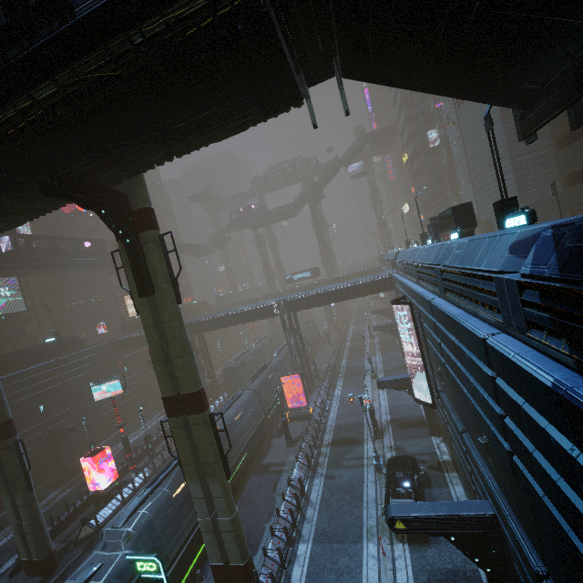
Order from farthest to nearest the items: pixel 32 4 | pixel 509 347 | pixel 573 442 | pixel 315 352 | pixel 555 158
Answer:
pixel 315 352, pixel 555 158, pixel 32 4, pixel 509 347, pixel 573 442

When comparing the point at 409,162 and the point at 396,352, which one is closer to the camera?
the point at 396,352

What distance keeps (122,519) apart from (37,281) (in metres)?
49.7

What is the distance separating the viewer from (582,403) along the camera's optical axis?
12.2ft

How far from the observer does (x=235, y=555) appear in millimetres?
14469

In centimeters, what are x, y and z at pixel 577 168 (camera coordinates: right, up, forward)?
(2135, 923, 2180)

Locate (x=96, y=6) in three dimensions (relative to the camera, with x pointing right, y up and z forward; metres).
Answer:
(-4.19, 6.11, 6.25)

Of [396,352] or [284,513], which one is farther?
[396,352]

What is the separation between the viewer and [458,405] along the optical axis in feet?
42.7

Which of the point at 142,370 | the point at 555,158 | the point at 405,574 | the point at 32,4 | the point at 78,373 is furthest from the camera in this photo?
the point at 142,370

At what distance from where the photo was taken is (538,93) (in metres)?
7.88

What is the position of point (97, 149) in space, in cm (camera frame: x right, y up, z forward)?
(-658, 479, 986)

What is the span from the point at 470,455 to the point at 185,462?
1301 cm

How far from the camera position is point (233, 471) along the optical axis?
21.2 metres

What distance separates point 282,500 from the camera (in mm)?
19562

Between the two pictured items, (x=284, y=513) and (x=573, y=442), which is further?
(x=284, y=513)

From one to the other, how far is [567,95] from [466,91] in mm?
2449

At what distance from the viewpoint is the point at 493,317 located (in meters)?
7.05

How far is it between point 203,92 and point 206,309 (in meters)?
62.3

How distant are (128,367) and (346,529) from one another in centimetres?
3907

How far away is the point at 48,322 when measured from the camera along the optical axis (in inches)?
1914

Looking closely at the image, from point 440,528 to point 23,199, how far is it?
20400mm

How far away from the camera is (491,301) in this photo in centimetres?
696
